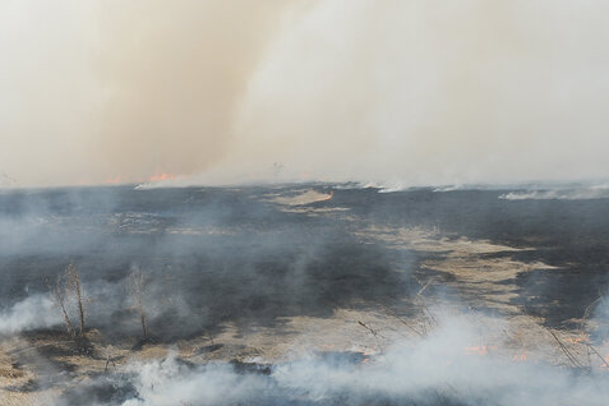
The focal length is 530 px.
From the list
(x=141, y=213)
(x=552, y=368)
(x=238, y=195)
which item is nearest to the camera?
(x=552, y=368)

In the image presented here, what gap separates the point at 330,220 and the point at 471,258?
1280cm

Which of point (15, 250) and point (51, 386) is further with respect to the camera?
point (15, 250)

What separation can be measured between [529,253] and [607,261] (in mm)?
1812

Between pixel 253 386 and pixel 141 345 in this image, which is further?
pixel 141 345

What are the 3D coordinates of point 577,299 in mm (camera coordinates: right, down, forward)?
(4780, 1735, 9934)

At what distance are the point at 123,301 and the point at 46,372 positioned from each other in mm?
3885

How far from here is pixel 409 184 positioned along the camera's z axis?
64.2 meters

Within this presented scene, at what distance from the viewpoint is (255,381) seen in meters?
5.77

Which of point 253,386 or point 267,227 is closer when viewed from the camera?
point 253,386

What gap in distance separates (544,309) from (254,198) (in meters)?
40.8

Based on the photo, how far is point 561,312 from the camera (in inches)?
353

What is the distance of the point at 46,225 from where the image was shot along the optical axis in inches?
1071

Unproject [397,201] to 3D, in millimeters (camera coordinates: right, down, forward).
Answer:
(6516, -60, 38881)

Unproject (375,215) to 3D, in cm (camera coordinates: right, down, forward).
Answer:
(370, 70, 2867)

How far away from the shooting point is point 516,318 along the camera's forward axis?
8521 mm

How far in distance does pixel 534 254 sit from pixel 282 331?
9543 millimetres

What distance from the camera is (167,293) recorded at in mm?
10922

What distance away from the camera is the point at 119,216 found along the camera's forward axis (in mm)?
32128

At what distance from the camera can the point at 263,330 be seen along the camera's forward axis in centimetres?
812

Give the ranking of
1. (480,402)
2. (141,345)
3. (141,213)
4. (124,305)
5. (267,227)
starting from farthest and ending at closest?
(141,213)
(267,227)
(124,305)
(141,345)
(480,402)

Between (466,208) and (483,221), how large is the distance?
7.83 meters

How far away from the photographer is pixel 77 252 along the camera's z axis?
17225 mm
